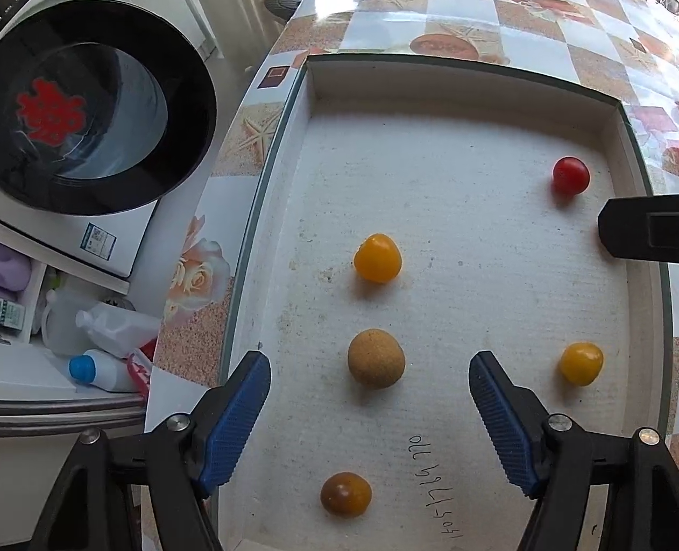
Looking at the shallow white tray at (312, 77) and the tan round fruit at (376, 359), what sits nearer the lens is the tan round fruit.
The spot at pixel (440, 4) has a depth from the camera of 9.0 inches.
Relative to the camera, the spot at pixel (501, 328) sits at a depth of 5.8 inches.
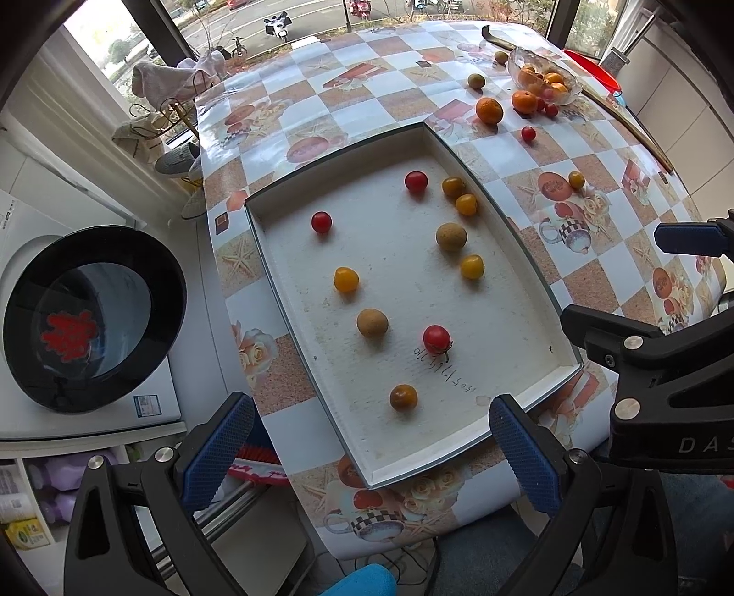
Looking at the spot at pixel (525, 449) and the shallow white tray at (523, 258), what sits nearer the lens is the spot at pixel (525, 449).
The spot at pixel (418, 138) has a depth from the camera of 10.7 inches.
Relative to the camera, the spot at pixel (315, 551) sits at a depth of 28.0 inches.
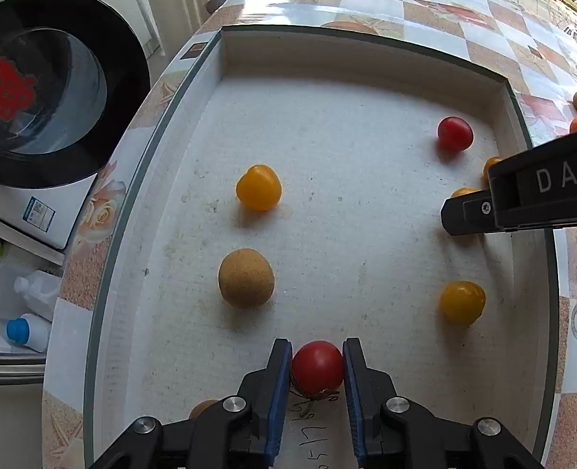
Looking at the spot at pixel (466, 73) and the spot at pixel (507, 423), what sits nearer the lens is the spot at pixel (507, 423).
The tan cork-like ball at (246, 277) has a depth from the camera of 4.8 inches.
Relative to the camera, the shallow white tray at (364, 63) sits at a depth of 7.4 inches.
